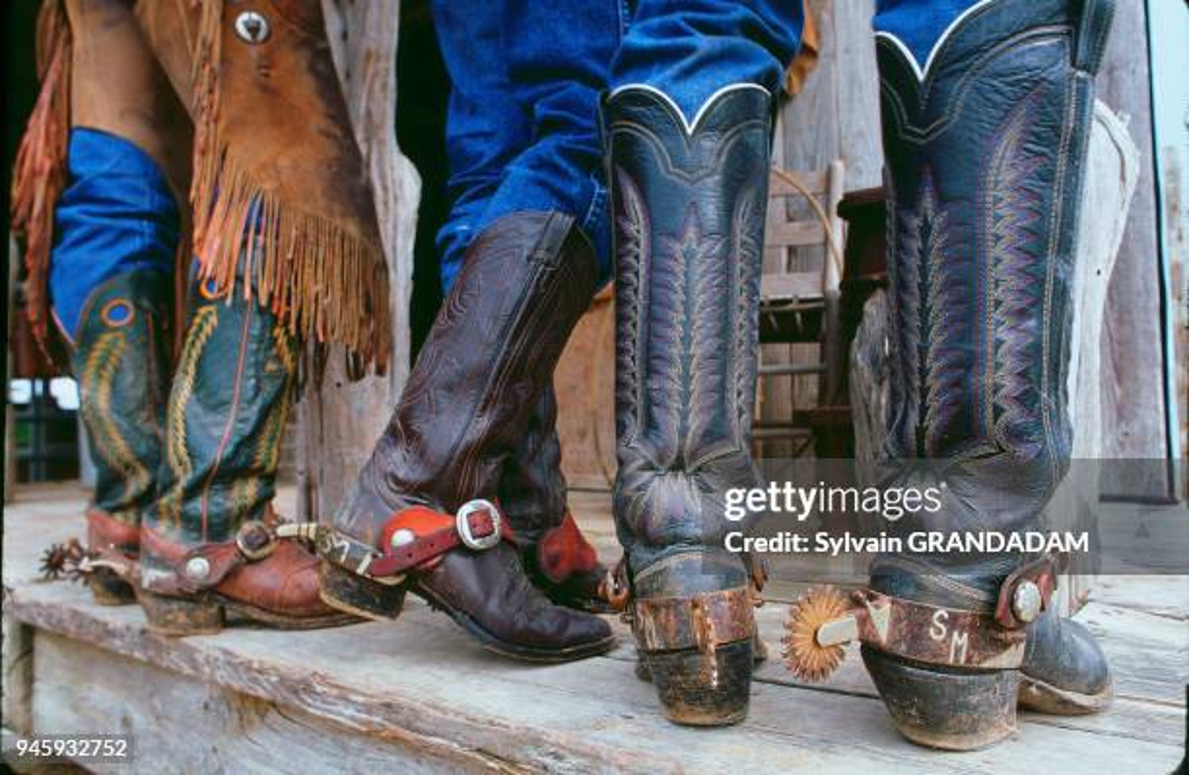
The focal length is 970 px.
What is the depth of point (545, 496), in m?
1.353
